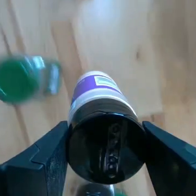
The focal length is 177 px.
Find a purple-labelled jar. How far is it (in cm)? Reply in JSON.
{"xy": [98, 117], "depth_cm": 8.7}
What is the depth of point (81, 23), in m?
0.251
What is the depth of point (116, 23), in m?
0.248
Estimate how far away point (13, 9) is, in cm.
25.3
